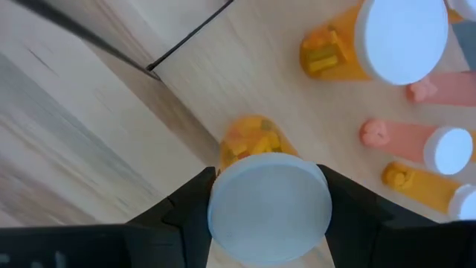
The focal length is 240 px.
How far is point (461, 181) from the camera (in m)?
0.22
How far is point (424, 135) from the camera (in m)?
0.14
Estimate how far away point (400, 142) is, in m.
0.15
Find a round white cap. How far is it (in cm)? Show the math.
Pixel: (448, 145)
Edge pixels: (448, 126), (448, 174)
Apparent size = 174 - 126 = 48 px
Real size ≈ 2.6 cm
Depth = focal length * real size / apparent size = 240 * 2.6 / 48 = 13.0 cm
